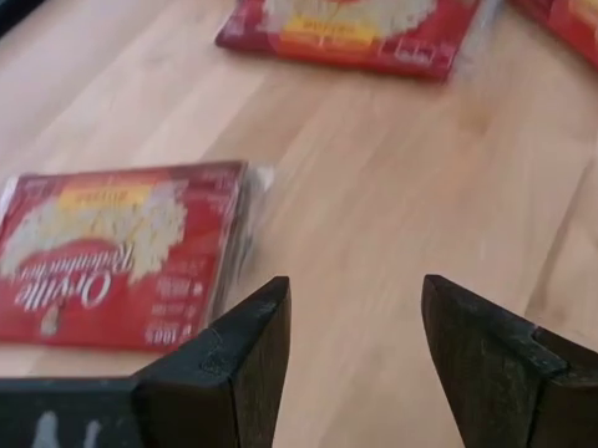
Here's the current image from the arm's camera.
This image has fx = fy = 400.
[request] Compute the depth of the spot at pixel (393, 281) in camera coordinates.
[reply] 6.8 inches
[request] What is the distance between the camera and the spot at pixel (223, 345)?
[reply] 2.7 inches
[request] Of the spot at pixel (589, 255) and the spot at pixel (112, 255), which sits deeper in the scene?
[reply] The spot at pixel (112, 255)
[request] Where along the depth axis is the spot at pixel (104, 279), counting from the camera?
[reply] 7.8 inches
